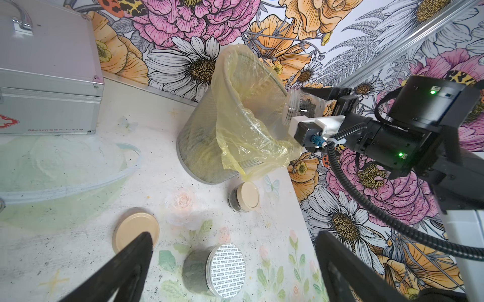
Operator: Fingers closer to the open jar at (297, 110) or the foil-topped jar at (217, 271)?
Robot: the foil-topped jar
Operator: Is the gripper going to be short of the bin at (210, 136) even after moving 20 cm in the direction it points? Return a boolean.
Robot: true
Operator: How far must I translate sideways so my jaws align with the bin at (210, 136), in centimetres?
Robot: left 6.1 cm
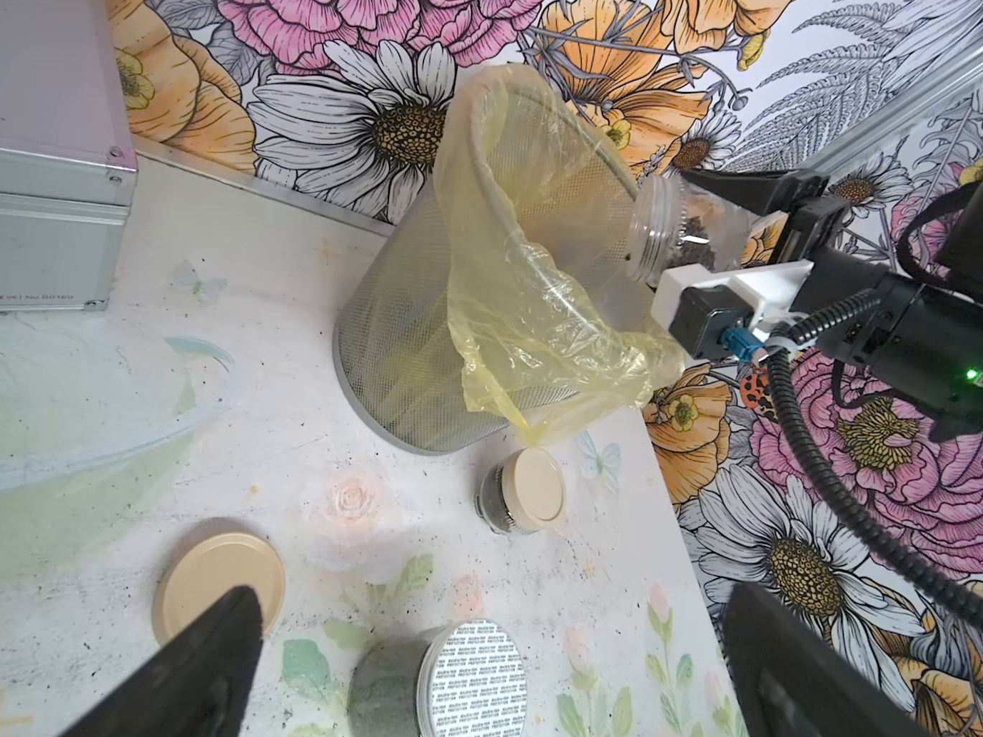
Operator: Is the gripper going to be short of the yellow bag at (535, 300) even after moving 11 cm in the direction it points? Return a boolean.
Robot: true
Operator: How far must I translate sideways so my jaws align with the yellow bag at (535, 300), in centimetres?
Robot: right 2.2 cm
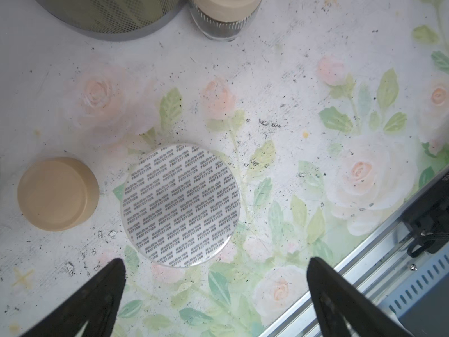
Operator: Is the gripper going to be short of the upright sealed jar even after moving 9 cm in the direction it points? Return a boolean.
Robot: false
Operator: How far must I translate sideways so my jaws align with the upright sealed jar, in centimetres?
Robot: left 2.7 cm
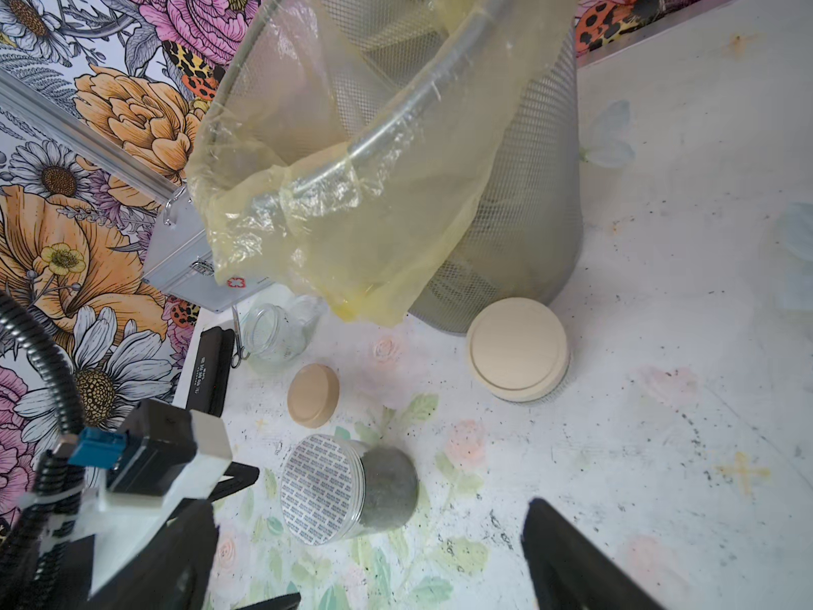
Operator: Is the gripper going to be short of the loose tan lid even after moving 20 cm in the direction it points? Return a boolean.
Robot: true
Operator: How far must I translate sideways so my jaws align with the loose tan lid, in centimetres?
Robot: left 8.0 cm
